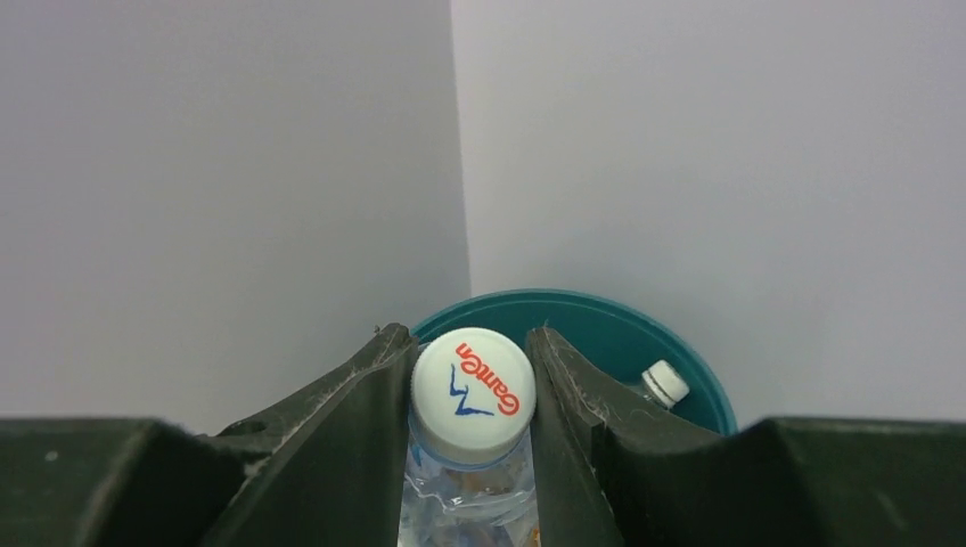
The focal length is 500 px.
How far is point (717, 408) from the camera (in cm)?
32.5
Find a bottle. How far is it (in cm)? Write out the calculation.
Position in the image: (662, 388)
Edges: (645, 371), (676, 402)
Span in pixels = sqrt((676 - 645)**2 + (402 - 371)**2) = 44 px
Actual span ~ 3.0 cm
Distance = focal length * actual span / span in pixels = 500 * 3.0 / 44 = 34.1 cm
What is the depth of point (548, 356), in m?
0.11
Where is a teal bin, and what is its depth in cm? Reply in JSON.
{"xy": [615, 335], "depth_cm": 40.7}
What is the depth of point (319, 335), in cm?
39.8
